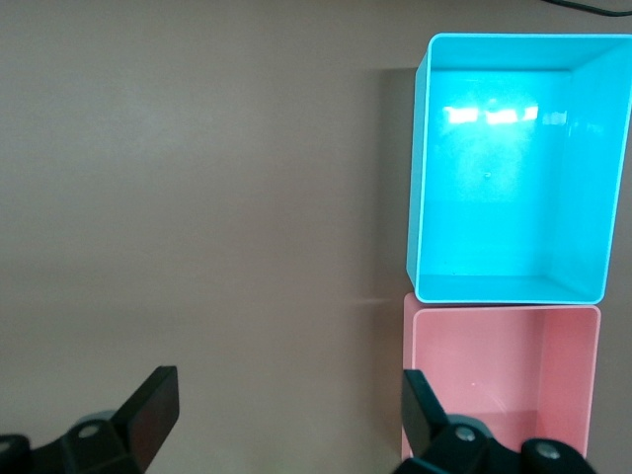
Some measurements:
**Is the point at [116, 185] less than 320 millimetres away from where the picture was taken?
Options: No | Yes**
No

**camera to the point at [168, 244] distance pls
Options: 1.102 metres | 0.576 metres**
0.576 metres

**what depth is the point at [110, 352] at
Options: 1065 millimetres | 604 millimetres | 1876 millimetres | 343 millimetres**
604 millimetres

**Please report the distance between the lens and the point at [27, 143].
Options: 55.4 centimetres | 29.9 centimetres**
55.4 centimetres

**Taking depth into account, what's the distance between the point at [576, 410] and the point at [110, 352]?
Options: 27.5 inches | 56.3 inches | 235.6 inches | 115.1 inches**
27.5 inches

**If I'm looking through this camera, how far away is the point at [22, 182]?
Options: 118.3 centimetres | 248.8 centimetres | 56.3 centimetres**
56.3 centimetres

